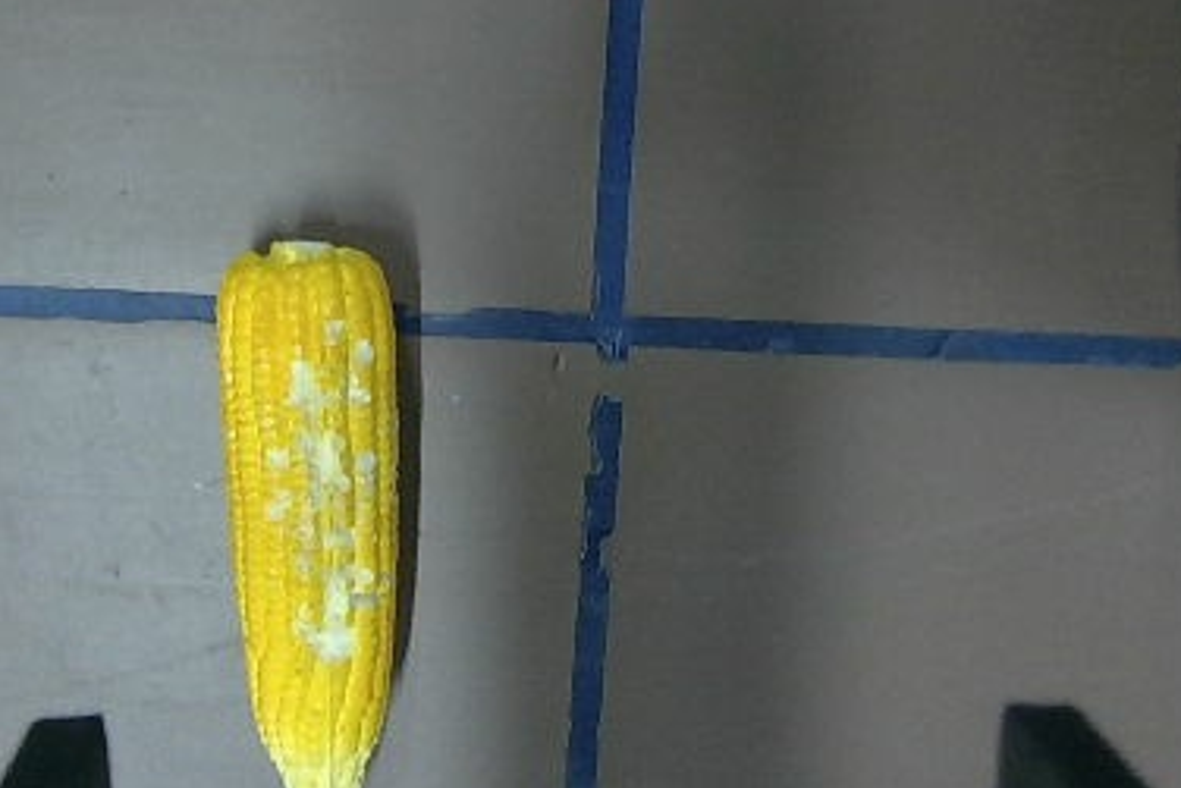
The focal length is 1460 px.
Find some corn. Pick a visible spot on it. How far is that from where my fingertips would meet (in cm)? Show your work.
Where the fingertips would meet: pixel (542, 747), depth ~ 16.0 cm
Corn: pixel (306, 312), depth ~ 40.2 cm
Forward = object depth - fingertip depth = 40.2 - 16.0 = 24.2 cm
Right of the fingertips ~ -4.6 cm
Down from the fingertips ~ -3.4 cm
Straight-line distance = sqrt(forward**2 + right**2 + down**2) = sqrt(24.2**2 + (-4.6)**2 + (-3.4)**2) = 24.9 cm
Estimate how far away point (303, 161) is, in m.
0.441
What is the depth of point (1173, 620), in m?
0.461
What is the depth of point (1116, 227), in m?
0.443
